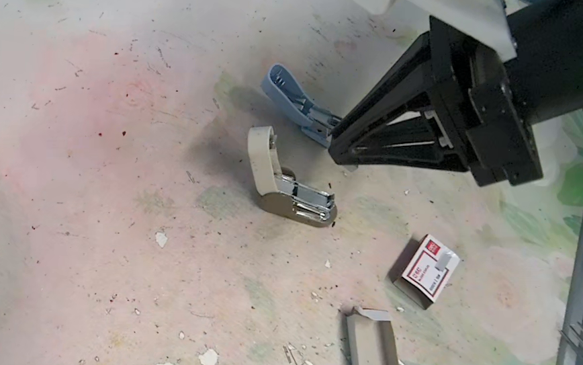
(1) Camera-to-beige stapler @ column 279, row 184 range?
A: 37.9 cm
B: 25.5 cm
C: 17.1 cm
Solution: A
(2) Camera-to-spot at column 5, row 122 range?
A: 16.6 cm
B: 8.1 cm
C: 33.8 cm
D: 68.9 cm
Solution: C
(3) Camera-to-spot at column 116, row 141 range?
A: 37.2 cm
B: 94.7 cm
C: 59.4 cm
D: 23.3 cm
Solution: A
(4) Camera-to-spot at column 297, row 360 range?
A: 23.9 cm
B: 48.0 cm
C: 33.9 cm
Solution: C
(5) Camera-to-spot at column 275, row 253 range?
A: 21.4 cm
B: 37.8 cm
C: 12.2 cm
Solution: B
(6) Camera-to-spot at column 468, row 195 range?
A: 24.5 cm
B: 49.5 cm
Solution: B
